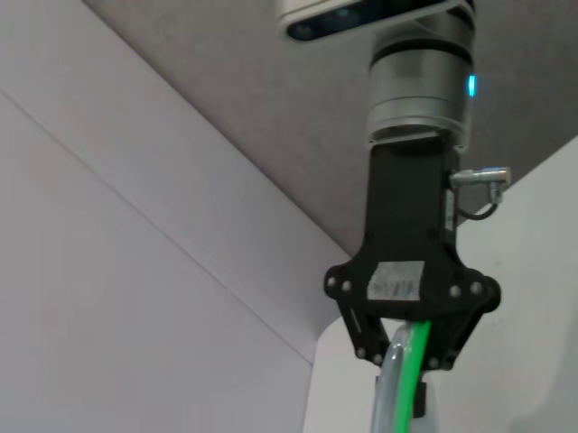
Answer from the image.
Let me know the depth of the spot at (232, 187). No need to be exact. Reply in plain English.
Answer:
911 millimeters.
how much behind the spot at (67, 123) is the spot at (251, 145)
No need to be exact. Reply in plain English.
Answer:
Something like 301 millimeters.
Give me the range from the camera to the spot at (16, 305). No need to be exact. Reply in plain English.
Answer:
499 millimeters from the camera.
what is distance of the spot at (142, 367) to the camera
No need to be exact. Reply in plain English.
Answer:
It's about 557 millimeters away.
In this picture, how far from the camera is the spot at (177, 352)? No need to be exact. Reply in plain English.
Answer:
Looks like 604 millimeters.
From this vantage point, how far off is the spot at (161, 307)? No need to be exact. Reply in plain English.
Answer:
Estimated at 628 millimeters.
